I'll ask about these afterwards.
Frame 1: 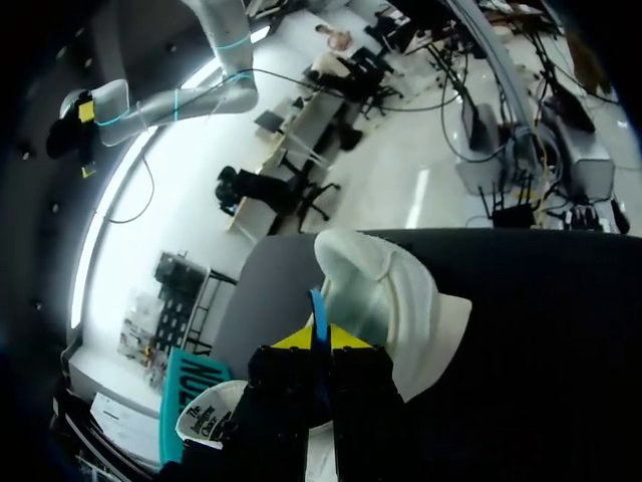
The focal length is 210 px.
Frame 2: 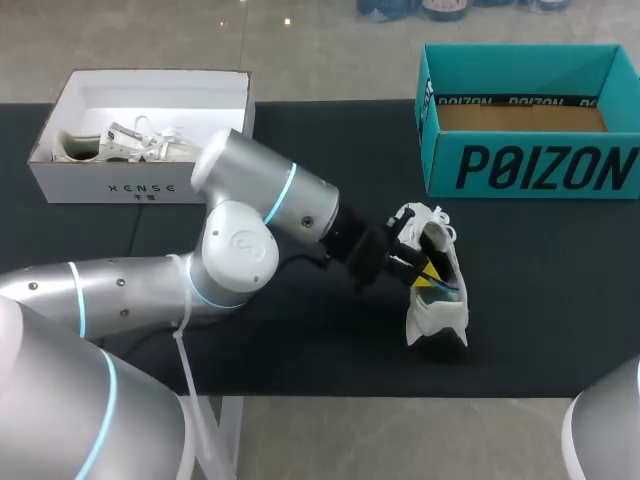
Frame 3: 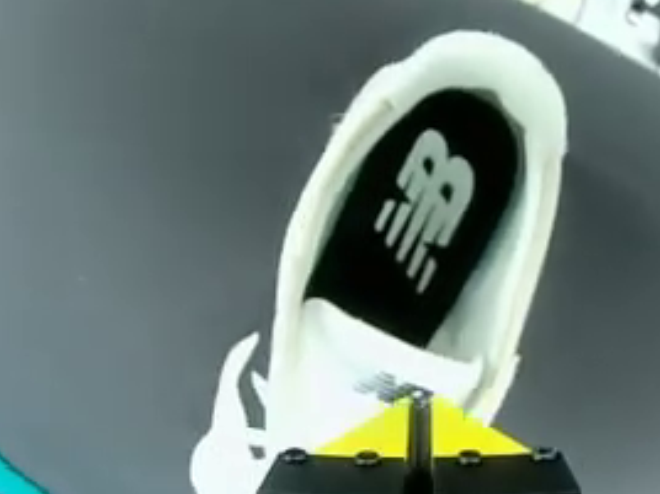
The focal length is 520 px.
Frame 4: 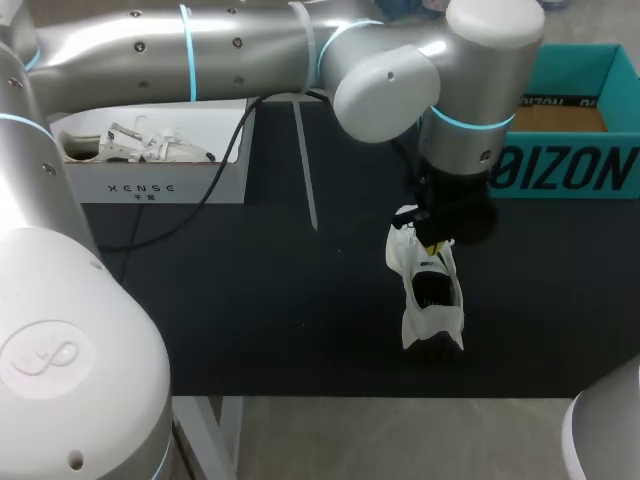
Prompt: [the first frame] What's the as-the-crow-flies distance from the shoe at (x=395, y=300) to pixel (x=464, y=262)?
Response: Approx. 0.101 meters.

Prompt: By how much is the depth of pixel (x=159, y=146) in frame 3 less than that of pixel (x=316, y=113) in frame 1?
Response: 3.086 meters.

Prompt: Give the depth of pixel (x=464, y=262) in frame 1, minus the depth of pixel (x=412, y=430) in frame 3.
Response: 0.049 meters.

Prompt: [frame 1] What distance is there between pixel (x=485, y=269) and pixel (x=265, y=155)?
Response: Approx. 3.364 meters.

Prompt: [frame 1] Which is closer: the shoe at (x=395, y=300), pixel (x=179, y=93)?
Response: The shoe at (x=395, y=300).

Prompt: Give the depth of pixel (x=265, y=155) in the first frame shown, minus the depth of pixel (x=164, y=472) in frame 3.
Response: 2.718 meters.

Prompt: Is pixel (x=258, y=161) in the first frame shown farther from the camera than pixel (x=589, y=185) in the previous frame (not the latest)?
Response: Yes.

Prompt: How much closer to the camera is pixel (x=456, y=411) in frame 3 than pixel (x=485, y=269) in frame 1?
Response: 0.027 meters.

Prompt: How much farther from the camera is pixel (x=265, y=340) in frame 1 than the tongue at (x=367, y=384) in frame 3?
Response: 0.214 meters.

